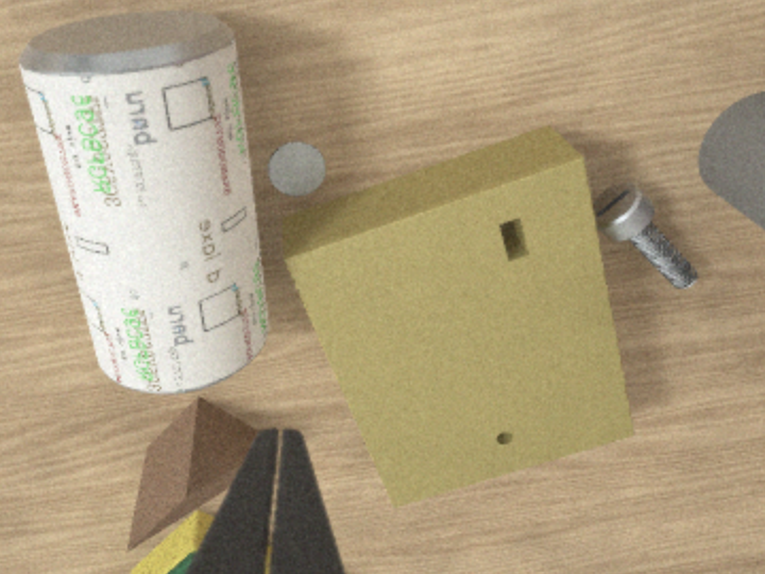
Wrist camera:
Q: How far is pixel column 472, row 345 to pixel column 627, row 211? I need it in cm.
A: 8.1
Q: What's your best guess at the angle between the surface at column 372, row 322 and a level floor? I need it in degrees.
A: 0
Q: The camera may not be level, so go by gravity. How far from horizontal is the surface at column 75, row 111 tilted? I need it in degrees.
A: 22
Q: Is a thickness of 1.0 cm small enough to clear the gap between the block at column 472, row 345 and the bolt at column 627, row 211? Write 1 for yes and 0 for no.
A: 0
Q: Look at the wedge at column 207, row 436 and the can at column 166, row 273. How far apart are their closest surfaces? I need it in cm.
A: 5.5
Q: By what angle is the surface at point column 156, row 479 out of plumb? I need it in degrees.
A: 0
